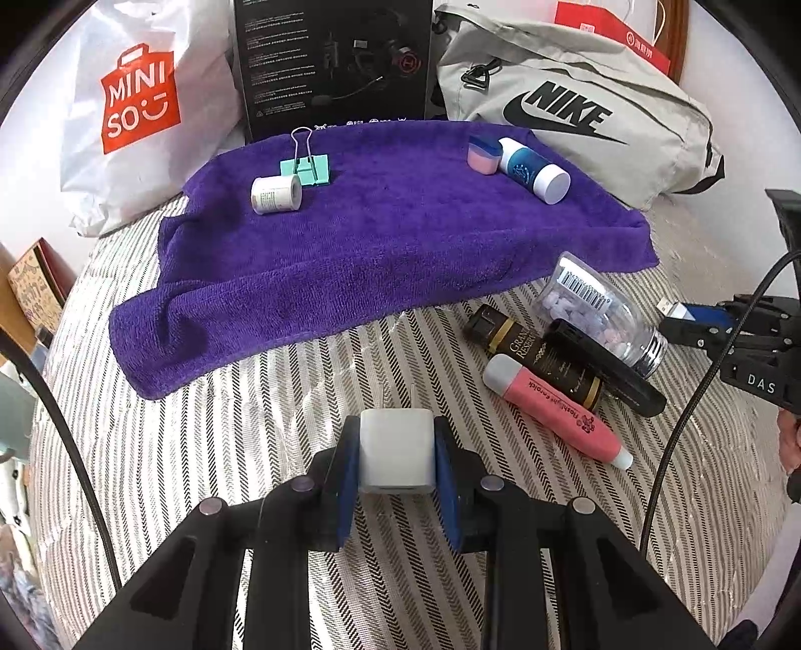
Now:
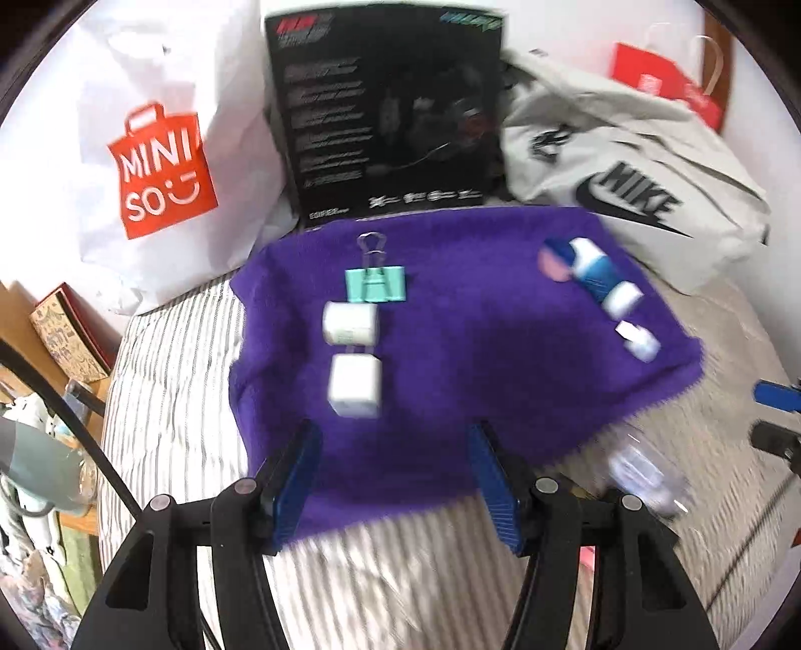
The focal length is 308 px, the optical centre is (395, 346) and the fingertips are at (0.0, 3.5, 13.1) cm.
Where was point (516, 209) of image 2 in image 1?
[445, 123]
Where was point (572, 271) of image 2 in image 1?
[498, 163]
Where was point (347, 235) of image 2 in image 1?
[286, 143]
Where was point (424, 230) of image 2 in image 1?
[355, 135]
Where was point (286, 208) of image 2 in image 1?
[240, 138]
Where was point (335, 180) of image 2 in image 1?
[283, 109]
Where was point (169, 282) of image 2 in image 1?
[133, 194]
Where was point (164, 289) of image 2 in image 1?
[128, 203]
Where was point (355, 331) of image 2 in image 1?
[276, 191]
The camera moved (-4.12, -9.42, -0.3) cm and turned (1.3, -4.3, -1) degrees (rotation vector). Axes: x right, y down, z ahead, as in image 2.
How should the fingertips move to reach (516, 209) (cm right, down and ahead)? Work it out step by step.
In image 1: (445, 123)
Lens distortion: too large to triangulate
Depth ≈ 25.7 cm
Right of the camera ≈ 11.5 cm
Down from the camera ≈ -13.1 cm
From the fingertips = (right, down, depth) - fingertips = (11.5, -13.1, 25.7) - (0.0, 3.5, 13.1) = (11.5, -16.6, 12.6) cm
Between the fingers? no
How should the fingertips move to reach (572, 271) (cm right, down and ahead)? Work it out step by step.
In image 1: (498, 163)
Lens distortion: too large to triangulate
Depth ≈ 23.6 cm
Right of the camera ≈ 15.8 cm
Down from the camera ≈ -6.7 cm
From the fingertips = (right, down, depth) - fingertips = (15.8, -6.7, 23.6) - (0.0, 3.5, 13.1) = (15.8, -10.2, 10.5) cm
Between the fingers? no
